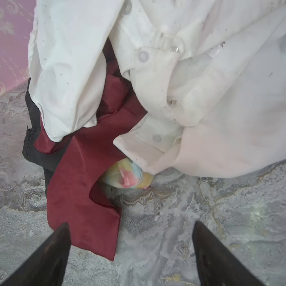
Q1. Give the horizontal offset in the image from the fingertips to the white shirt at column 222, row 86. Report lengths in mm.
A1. Right by 111 mm.

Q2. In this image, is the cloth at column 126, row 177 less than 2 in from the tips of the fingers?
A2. No.

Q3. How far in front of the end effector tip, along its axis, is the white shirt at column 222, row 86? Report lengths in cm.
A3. 13.2 cm.

